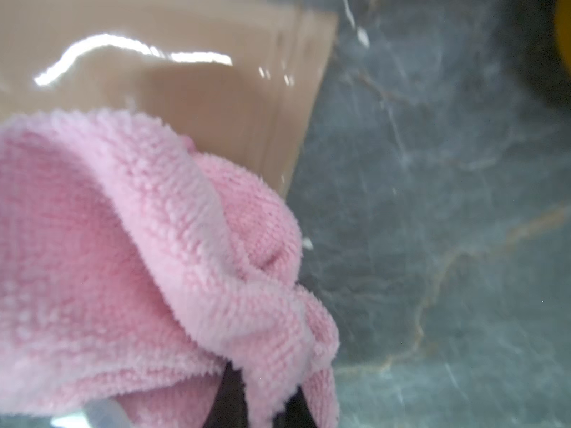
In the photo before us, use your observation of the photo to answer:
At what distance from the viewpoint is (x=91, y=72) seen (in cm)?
9.7

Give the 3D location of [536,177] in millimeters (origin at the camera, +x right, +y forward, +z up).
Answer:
(94, 101, 13)

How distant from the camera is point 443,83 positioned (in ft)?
0.319

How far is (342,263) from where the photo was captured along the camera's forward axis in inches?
4.27

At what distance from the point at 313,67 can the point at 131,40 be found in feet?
0.255

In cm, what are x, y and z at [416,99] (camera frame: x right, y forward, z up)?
(5.0, 9.8, 4.1)

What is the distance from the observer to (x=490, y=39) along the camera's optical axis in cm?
9.5

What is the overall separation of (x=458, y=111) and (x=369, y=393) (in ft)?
0.392

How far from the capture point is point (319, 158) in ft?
0.335

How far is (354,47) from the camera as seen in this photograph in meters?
0.096

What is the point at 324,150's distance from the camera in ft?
0.333

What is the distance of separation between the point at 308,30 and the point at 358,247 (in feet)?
0.277

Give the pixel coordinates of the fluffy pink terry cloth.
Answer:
(72, 241)

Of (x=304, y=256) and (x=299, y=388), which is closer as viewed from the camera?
(x=299, y=388)

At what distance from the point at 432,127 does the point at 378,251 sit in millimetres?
50

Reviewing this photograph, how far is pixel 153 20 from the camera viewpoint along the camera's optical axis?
94 mm

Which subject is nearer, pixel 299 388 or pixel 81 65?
pixel 299 388
